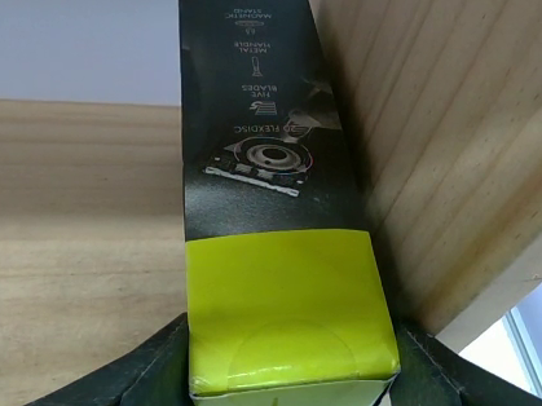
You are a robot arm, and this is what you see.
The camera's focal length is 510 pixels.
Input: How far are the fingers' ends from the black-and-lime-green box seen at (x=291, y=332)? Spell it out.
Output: two centimetres
